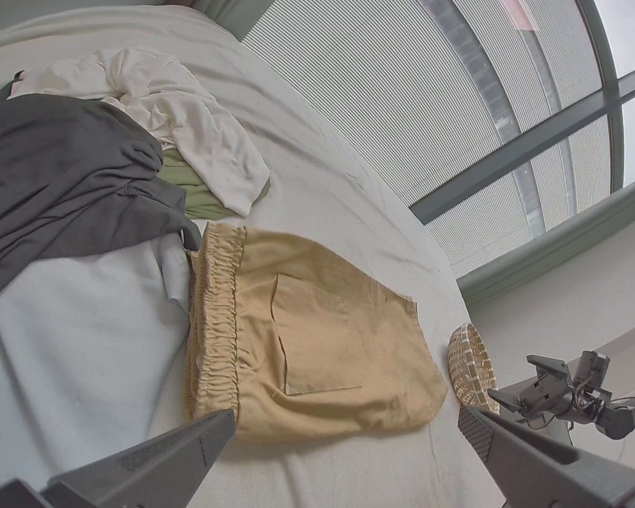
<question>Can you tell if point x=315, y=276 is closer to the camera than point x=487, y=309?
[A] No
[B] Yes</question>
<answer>B</answer>
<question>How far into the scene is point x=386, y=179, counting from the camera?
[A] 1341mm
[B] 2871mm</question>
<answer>A</answer>
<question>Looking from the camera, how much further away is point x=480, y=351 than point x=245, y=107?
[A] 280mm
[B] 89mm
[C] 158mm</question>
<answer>C</answer>
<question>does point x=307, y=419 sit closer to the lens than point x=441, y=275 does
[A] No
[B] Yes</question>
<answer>B</answer>
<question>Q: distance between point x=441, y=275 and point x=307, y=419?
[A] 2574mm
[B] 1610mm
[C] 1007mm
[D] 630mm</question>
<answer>C</answer>
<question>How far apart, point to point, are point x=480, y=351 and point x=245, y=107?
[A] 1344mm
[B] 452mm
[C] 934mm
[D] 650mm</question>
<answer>C</answer>
